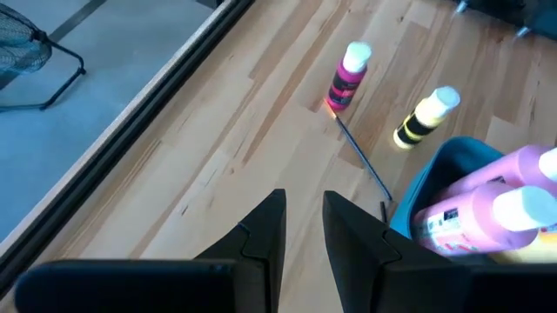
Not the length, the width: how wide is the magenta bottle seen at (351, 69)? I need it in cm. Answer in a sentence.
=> The breadth of the magenta bottle seen at (351, 69) is about 3.2 centimeters.
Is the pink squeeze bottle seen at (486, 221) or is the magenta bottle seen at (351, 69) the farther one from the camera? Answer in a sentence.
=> Seen from the camera, of the pink squeeze bottle seen at (486, 221) and the magenta bottle seen at (351, 69) the further one is the magenta bottle.
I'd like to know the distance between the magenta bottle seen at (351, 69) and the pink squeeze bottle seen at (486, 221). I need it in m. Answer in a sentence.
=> The vector from the magenta bottle seen at (351, 69) to the pink squeeze bottle seen at (486, 221) has a length of 0.201 meters.
